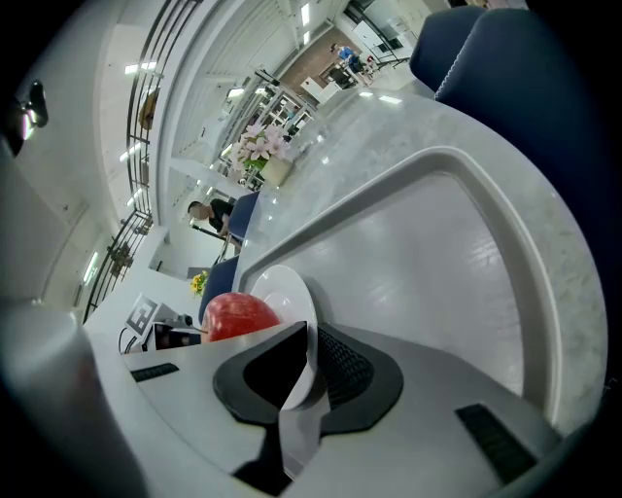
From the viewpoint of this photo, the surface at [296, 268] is 0.182 m away.
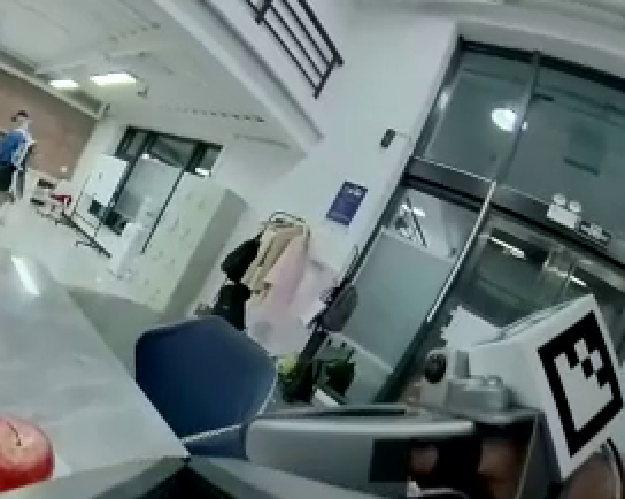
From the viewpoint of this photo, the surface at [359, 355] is 3.562 m away.
